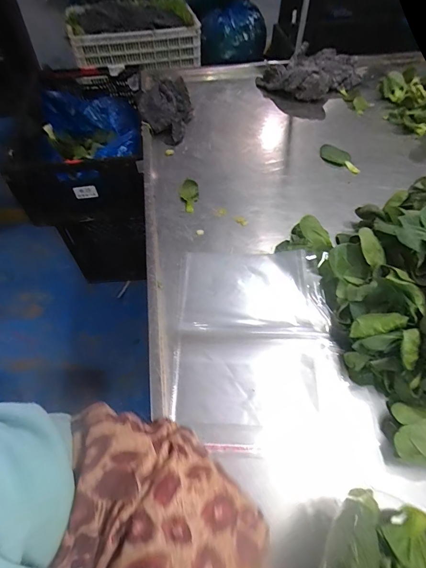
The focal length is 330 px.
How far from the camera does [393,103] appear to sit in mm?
1008

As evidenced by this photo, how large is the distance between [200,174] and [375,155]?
0.464 metres

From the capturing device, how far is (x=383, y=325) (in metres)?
0.506

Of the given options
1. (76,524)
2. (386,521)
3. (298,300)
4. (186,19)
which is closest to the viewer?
(76,524)

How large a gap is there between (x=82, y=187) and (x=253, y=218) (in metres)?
0.543

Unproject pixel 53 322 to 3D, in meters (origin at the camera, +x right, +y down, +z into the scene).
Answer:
(-0.779, 0.186, 1.638)

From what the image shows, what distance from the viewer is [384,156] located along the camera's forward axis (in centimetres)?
88.0

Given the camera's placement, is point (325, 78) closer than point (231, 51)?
Yes

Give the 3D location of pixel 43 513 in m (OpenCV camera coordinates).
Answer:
(-0.094, 0.128, 0.186)

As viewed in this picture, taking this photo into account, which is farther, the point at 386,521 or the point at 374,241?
the point at 374,241

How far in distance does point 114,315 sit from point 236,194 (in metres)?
1.051

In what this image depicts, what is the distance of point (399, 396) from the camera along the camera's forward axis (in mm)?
519

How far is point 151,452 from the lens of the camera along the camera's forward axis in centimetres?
22.9

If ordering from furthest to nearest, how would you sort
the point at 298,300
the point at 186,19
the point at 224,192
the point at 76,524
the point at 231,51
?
the point at 231,51, the point at 186,19, the point at 224,192, the point at 298,300, the point at 76,524

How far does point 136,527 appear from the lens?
8.20 inches

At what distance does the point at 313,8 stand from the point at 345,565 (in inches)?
54.92

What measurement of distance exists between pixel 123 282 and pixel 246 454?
1.317m

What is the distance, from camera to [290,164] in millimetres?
887

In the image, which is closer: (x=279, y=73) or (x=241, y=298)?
(x=241, y=298)

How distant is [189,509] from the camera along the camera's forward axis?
216 millimetres

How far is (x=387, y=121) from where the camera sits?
976 millimetres

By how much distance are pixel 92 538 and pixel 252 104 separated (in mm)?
1102

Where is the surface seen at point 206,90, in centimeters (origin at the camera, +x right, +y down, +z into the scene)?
(-2.2, -60.7, 105.1)
